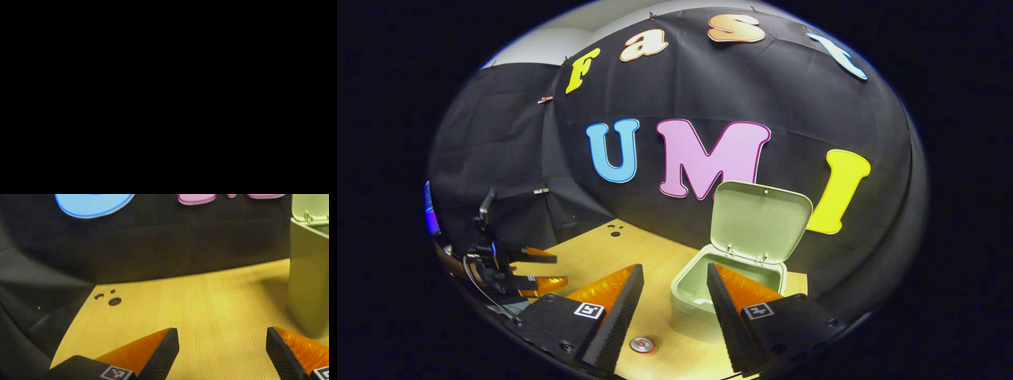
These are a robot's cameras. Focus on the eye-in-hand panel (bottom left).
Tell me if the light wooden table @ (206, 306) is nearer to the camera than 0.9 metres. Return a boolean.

True

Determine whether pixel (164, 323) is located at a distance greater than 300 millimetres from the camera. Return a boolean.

True

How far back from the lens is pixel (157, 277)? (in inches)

~28.1 inches.

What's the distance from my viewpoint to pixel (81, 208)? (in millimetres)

~462 millimetres.

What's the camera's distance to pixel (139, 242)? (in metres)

~0.576 metres.

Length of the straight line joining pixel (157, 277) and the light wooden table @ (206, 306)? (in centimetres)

~25.1 centimetres.

